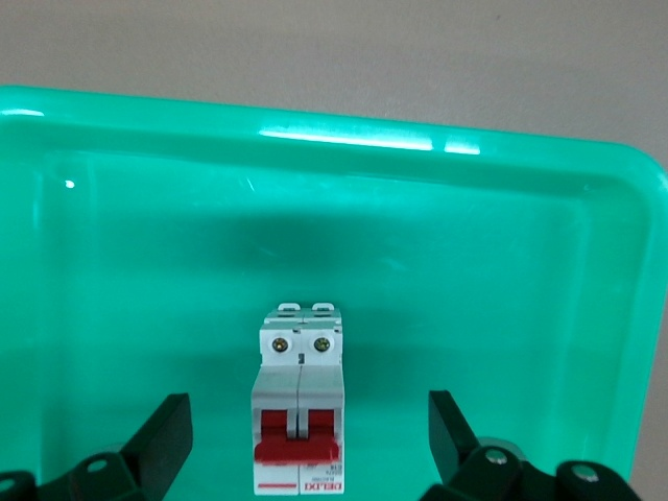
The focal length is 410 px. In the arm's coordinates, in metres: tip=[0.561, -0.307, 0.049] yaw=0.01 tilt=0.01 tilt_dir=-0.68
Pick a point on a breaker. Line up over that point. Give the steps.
Breaker: pixel (300, 401)
Spot straight below the gripper: (309, 399)
Error right in the picture ≈ -0.003 m
Error up in the picture ≈ 0.004 m
Picture right, in the arm's axes = (cos(yaw), sin(yaw)) = (cos(0.01), sin(0.01)) = (1.000, 0.010)
Picture up, in the arm's axes = (-sin(yaw), cos(yaw)) = (-0.010, 1.000)
Move = error right · picture right + error up · picture up = -0.003 · (1.000, 0.010) + 0.004 · (-0.010, 1.000) = (-0.003, 0.004) m
Goal = tip + move = (0.561, -0.307) + (-0.003, 0.004) = (0.558, -0.303) m
Distance to move = √((-0.003)² + 0.004²) = 0.005 m
Lined up before the move (within 0.02 m)? 0.005 < 0.02, so yes
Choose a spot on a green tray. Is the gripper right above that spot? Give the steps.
Green tray: pixel (544, 314)
Spot straight below the gripper: (309, 399)
Error right in the picture ≈ 0.125 m
Error up in the picture ≈ 0.018 m
Picture right, in the arm's axes = (cos(yaw), sin(yaw)) = (cos(0.01), sin(0.01)) = (1.000, 0.010)
Picture up, in the arm's axes = (-sin(yaw), cos(yaw)) = (-0.010, 1.000)
Move = error right · picture right + error up · picture up = 0.125 · (1.000, 0.010) + 0.018 · (-0.010, 1.000) = (0.125, 0.019) m
Goal = tip + move = (0.561, -0.307) + (0.125, 0.019) = (0.686, -0.288) m
Distance to move = √(0.125² + 0.019²) = 0.126 m
Lined up (within 0.02 m)? 0.126 ≥ 0.02, so no
